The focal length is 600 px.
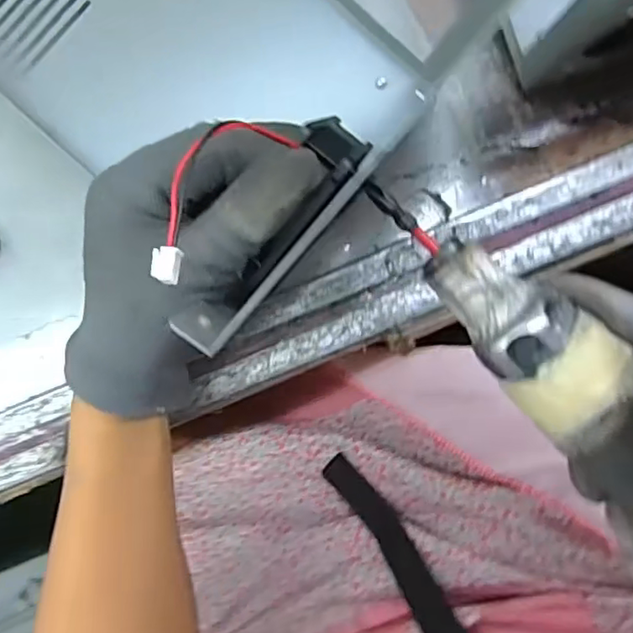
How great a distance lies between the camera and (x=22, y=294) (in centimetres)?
33.1

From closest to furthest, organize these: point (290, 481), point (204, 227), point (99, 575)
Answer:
point (204, 227) → point (99, 575) → point (290, 481)

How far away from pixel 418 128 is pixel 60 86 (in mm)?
191

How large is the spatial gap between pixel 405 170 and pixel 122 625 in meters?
0.255

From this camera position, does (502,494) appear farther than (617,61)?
Yes

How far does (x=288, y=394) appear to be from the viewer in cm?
52.4

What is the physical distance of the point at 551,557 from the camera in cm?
38.3

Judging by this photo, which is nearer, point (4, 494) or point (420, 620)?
point (4, 494)

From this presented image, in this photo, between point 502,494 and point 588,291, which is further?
point 502,494

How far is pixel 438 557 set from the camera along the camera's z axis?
0.405 m

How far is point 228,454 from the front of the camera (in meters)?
0.468

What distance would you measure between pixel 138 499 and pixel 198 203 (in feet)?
0.438

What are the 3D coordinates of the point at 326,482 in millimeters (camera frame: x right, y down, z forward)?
(7, 120, 454)

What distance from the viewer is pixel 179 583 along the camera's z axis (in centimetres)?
29.8

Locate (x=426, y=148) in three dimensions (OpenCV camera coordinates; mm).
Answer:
(59, -91, 317)

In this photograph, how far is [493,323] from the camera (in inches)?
8.63

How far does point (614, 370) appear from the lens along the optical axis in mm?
213

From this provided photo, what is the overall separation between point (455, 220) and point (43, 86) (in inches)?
8.93

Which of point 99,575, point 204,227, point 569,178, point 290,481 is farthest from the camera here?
point 290,481

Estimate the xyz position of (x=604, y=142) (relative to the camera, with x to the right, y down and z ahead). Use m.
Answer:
(0.150, -0.092, 0.314)

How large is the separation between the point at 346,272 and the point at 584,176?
0.132 meters

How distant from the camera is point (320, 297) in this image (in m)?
0.317

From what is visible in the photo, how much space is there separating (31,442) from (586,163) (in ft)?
1.083
